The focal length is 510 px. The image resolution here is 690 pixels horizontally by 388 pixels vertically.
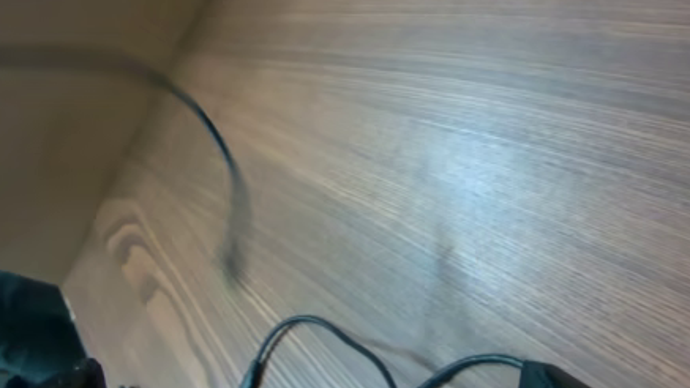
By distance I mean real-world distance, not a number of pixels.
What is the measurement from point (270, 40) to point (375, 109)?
266 millimetres

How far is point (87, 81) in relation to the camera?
2.859 ft

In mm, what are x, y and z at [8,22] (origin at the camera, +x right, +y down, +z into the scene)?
(-533, -272, 781)

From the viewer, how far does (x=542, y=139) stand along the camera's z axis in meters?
0.395

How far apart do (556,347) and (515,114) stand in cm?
18.3

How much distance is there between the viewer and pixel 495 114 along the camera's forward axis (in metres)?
0.431

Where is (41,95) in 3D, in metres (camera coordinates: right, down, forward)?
(-0.512, -0.167, 0.836)

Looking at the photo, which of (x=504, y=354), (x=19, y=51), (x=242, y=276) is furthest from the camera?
(x=19, y=51)

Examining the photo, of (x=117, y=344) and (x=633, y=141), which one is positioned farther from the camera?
(x=117, y=344)

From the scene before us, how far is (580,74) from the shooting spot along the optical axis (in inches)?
15.46

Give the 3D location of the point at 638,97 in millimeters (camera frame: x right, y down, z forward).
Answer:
(200, -66, 358)

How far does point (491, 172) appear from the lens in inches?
16.31

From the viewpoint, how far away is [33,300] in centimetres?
132.7

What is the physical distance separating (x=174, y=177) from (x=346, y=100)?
0.350 meters

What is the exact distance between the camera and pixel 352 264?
1.570 feet

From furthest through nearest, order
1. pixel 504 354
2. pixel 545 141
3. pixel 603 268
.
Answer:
1. pixel 545 141
2. pixel 504 354
3. pixel 603 268

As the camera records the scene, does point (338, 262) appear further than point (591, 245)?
Yes

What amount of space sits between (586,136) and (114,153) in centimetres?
82.3

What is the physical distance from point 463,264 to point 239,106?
43.5 cm

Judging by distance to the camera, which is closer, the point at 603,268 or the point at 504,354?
the point at 603,268

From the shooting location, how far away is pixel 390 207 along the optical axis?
47.1 cm

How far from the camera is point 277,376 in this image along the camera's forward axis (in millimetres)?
495

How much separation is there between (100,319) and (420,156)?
0.610 metres
